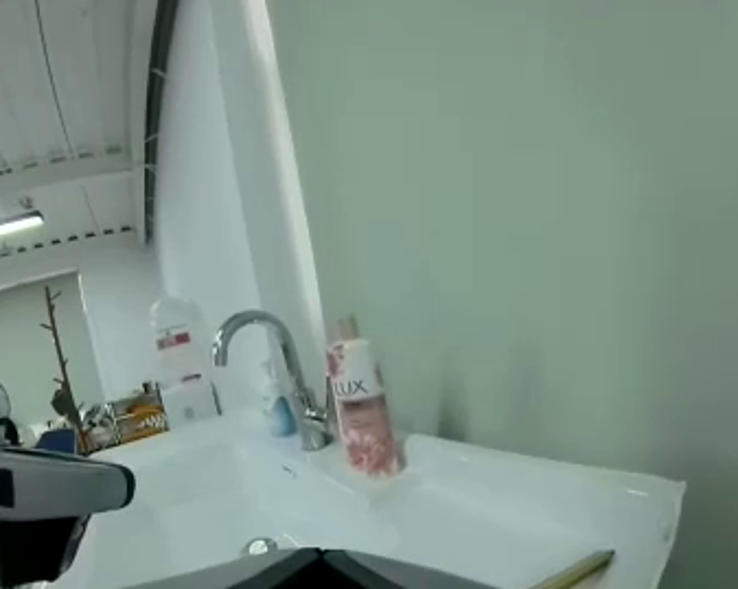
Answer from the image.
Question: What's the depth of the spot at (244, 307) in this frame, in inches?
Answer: 35.8

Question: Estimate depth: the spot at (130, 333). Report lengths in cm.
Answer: 357.3

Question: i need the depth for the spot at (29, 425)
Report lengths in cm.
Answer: 264.5

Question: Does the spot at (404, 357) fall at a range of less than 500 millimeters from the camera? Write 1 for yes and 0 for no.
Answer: 0

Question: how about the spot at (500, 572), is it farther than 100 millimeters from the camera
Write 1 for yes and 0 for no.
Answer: 1

